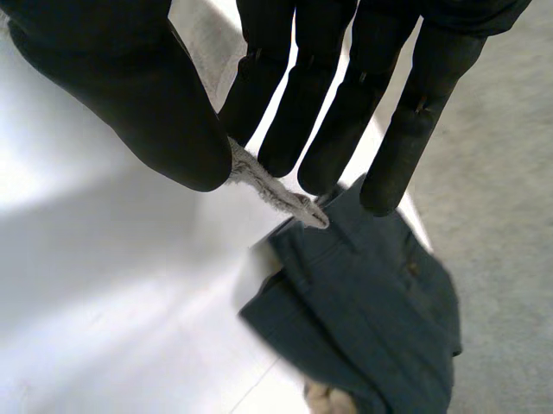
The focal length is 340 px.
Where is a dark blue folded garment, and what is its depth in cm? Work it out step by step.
Position in the image: (363, 320)
Endpoints: (281, 227), (451, 396)
Span in the image = √((451 - 281)² + (396 - 227)²) = 240 px
Actual span ≈ 22.0 cm
Distance from the camera = focal length · actual span / span in the image = 340 · 22.0 / 240 = 31.2 cm
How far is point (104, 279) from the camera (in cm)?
26.1
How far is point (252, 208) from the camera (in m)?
0.37
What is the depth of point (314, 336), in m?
0.31
